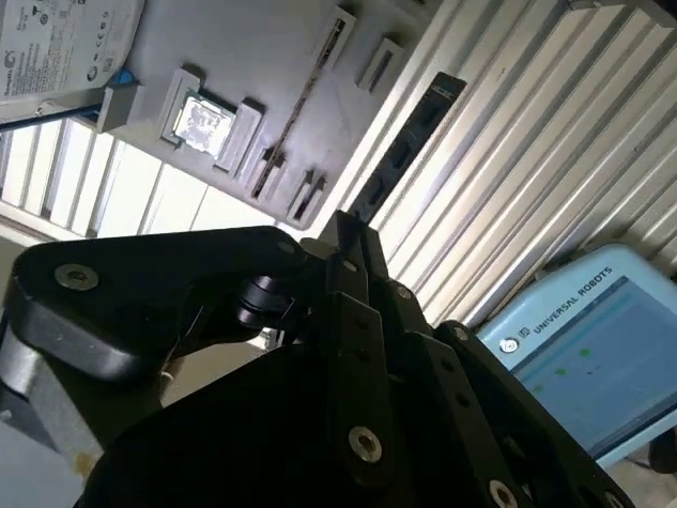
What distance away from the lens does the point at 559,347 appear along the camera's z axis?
0.352 metres

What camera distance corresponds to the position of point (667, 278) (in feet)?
1.054

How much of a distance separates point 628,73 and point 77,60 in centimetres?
34.5

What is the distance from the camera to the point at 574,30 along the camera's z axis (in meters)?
0.271

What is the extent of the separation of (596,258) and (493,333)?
9.9 centimetres

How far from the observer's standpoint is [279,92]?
0.284m

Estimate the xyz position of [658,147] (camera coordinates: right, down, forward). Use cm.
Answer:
(23.2, -7.8, 30.5)

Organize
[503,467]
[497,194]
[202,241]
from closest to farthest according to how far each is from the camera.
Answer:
[503,467] → [202,241] → [497,194]

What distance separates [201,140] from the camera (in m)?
0.291

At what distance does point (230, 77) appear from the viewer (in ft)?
0.921

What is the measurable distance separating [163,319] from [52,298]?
0.055 feet

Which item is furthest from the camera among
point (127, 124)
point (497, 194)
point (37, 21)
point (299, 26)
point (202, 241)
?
point (497, 194)

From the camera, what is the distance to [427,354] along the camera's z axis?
0.089 m

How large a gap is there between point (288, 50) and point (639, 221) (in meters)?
0.296

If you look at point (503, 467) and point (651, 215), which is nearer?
point (503, 467)

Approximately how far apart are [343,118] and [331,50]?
4.4cm

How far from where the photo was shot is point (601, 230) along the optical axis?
33.6cm

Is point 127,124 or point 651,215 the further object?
point 651,215

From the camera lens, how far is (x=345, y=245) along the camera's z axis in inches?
5.14

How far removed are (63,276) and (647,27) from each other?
349 mm

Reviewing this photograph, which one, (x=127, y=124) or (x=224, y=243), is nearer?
(x=224, y=243)

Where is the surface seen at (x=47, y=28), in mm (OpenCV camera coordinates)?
(-140, -109, 201)

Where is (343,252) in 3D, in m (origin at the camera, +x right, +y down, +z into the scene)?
(0.002, 0.000, 0.123)
